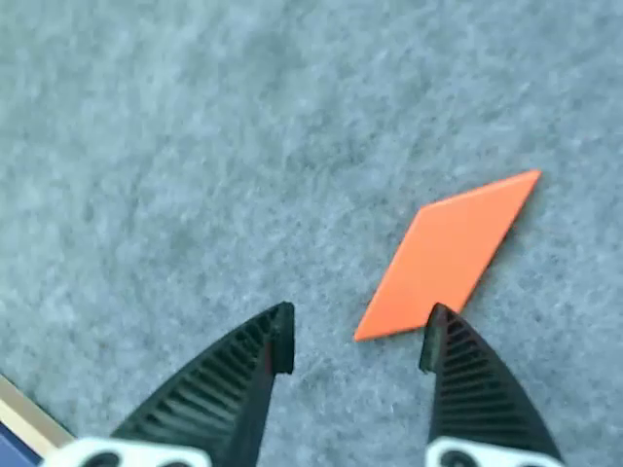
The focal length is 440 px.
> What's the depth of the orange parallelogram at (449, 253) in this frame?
That's 13.3 centimetres.
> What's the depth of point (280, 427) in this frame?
That's 16.8 centimetres.
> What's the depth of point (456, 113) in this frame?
That's 13.4 centimetres.
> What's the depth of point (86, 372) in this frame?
That's 18.8 centimetres.
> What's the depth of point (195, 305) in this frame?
That's 16.9 centimetres.
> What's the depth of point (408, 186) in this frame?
That's 14.1 centimetres.
